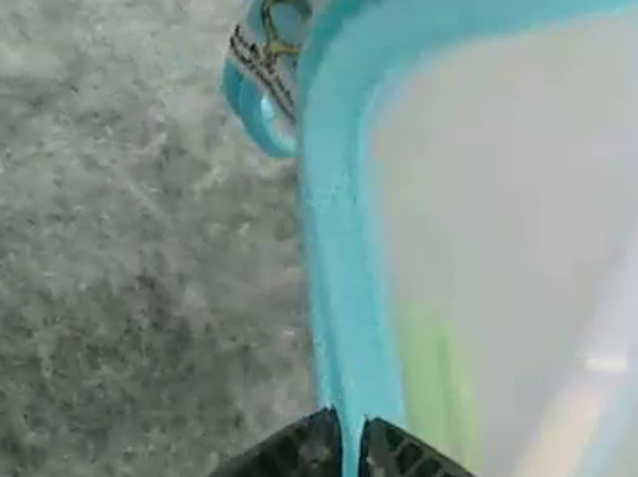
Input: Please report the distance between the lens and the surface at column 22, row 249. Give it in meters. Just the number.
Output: 0.228
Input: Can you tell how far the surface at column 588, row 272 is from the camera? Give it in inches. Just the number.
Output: 9.5
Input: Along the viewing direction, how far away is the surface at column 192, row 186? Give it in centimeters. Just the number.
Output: 25.0
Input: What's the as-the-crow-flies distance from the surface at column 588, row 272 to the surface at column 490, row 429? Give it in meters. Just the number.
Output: 0.062
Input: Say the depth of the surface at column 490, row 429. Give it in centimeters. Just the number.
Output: 21.3
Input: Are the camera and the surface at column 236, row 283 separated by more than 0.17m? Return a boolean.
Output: true
